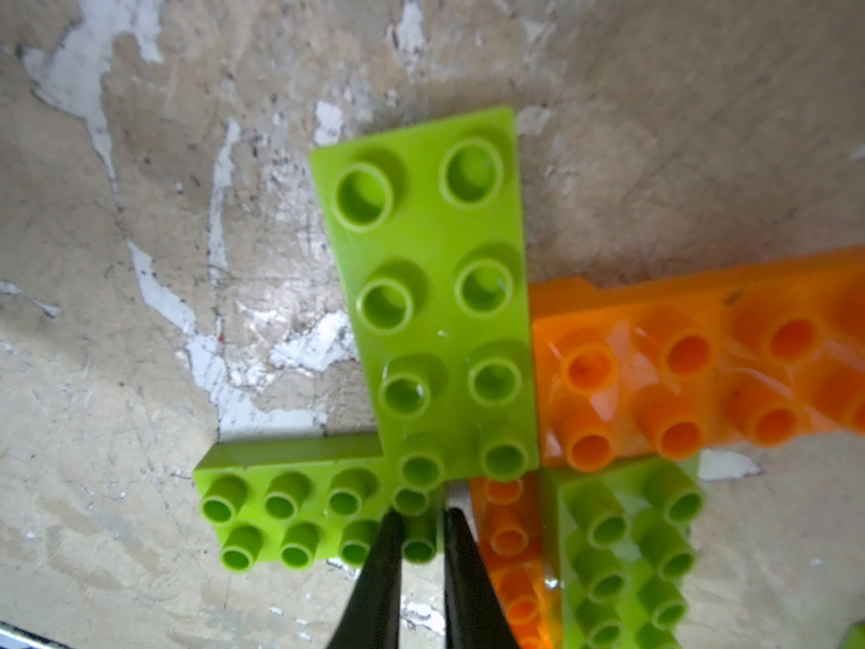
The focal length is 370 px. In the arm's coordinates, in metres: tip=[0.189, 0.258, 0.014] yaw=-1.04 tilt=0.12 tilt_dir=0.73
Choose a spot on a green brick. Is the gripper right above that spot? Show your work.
Green brick: at (419, 190)
Going straight down, the gripper lands at: (421, 531)
Offset right in the image ≈ -0.001 m
Offset up in the image ≈ 0.079 m
Image right, in the arm's axes = (cos(yaw), sin(yaw)) = (cos(-1.04), sin(-1.04)) = (0.506, -0.862)
Image up, in the arm's axes = (-sin(yaw), cos(yaw)) = (0.862, 0.506)
Move = offset right · image right + offset up · image up = -0.001 · (0.506, -0.862) + 0.079 · (0.862, 0.506) = (0.068, 0.041) m
New position = tip + move = (0.189, 0.258) + (0.068, 0.041) = (0.257, 0.299) m
Distance to move = √(0.068² + 0.041²) = 0.079 m
Lined up (within 0.02 m)? 0.079 ≥ 0.02, so no
